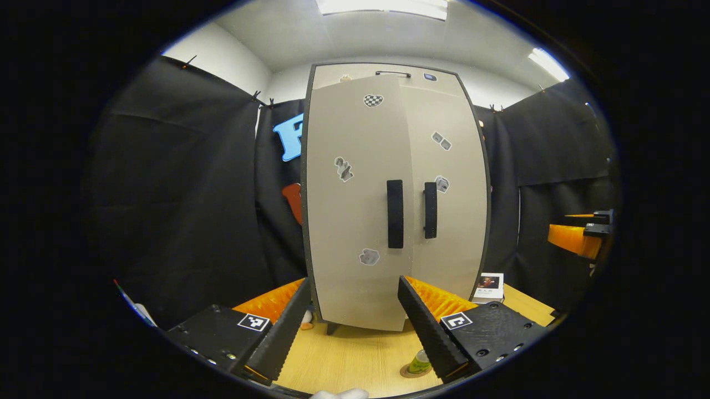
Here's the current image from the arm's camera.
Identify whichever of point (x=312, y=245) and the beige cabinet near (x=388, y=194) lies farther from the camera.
Point (x=312, y=245) is the more distant one.
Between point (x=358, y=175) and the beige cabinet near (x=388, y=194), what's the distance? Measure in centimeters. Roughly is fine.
Best guess: 8 centimeters.
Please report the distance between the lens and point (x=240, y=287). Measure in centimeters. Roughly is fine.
The camera is 71 centimeters from point (x=240, y=287).
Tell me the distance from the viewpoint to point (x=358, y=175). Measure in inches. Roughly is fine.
Estimated at 15 inches.
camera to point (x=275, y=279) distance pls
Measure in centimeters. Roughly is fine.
It's roughly 106 centimeters from the lens.
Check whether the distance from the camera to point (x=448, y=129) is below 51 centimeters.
yes
